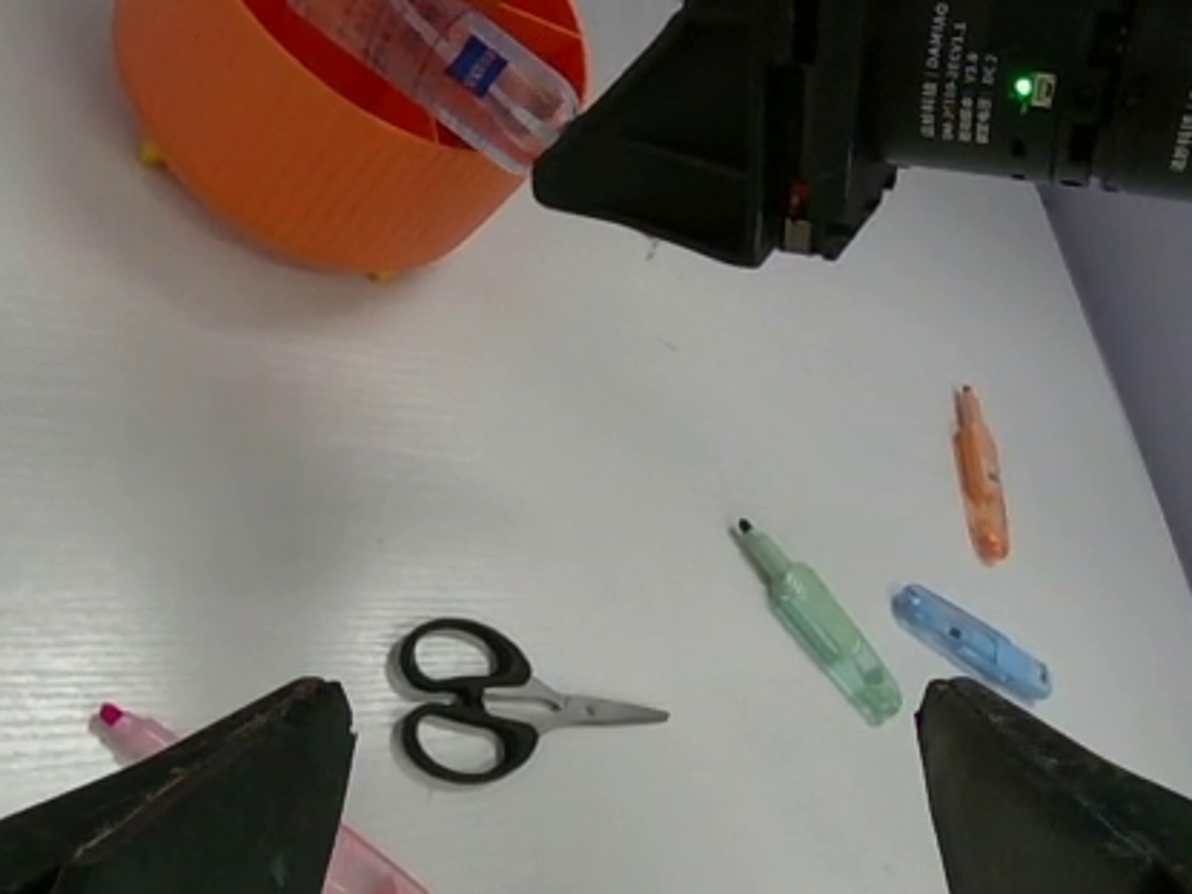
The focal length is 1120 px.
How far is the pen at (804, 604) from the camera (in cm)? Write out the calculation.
True span ≈ 11.5 cm
Opposite edges: (740, 522), (890, 715)
Apparent span = √((890 - 740)² + (715 - 522)²) = 244 px
Depth = focal length × true span / apparent span = 1120 × 11.5 / 244 = 52.8 cm
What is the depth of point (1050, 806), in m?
0.100
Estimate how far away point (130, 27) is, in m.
0.354
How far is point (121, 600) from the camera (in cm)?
33.0
